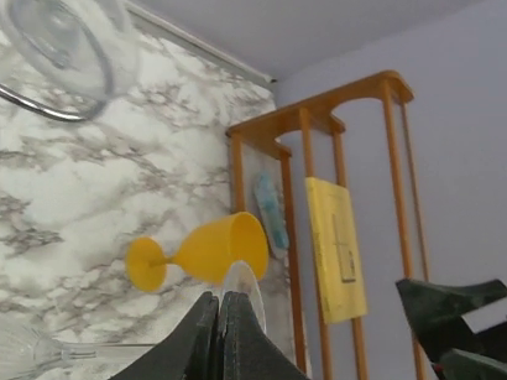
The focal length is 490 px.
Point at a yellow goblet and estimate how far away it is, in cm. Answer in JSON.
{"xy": [234, 238], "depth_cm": 58.4}
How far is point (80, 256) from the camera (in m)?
0.568
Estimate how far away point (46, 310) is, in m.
0.521
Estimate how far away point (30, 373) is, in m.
0.492
